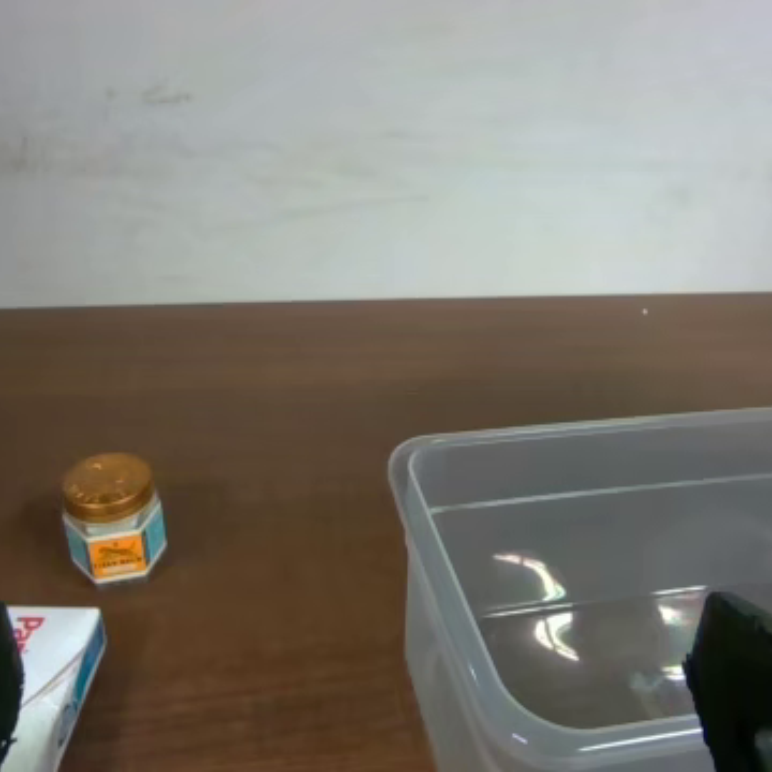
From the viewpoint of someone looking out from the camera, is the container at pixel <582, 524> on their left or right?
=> Right
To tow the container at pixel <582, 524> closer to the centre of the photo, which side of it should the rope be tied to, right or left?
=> Left
